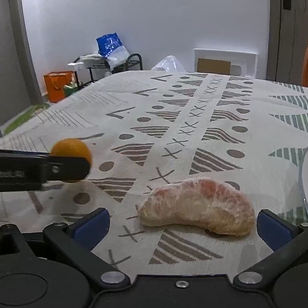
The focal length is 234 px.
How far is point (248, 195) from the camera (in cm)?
18.8
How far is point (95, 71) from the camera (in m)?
1.91
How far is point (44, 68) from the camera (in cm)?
225.0
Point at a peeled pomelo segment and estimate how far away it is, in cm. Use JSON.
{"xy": [197, 206], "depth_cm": 17.1}
